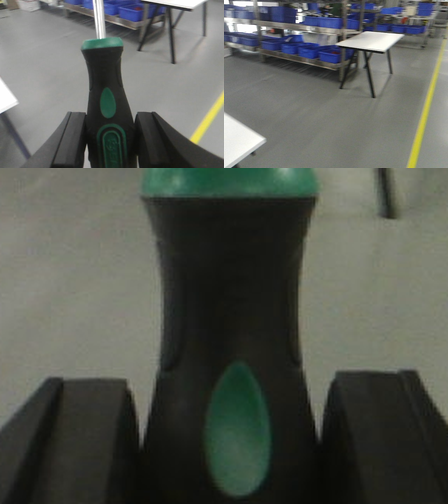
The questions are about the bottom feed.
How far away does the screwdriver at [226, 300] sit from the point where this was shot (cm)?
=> approx. 10.4 centimeters
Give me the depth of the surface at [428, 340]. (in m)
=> approx. 1.884 meters
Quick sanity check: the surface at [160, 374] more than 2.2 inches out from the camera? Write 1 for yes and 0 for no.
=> 1
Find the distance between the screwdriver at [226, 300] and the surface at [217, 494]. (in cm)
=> approx. 2.5 centimeters
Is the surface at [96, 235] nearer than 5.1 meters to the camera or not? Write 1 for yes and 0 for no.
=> 1
